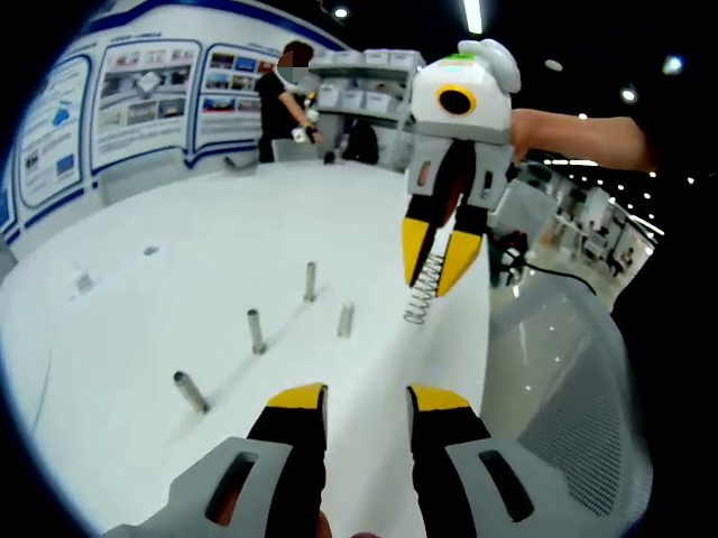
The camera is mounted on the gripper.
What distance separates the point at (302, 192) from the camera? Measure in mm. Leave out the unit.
766

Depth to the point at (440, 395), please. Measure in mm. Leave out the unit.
88

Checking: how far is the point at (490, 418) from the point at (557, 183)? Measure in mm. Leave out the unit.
6458

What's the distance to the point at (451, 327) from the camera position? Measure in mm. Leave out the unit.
332

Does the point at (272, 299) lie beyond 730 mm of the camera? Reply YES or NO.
NO

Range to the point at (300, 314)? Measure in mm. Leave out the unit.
302

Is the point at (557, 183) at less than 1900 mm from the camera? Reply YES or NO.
NO

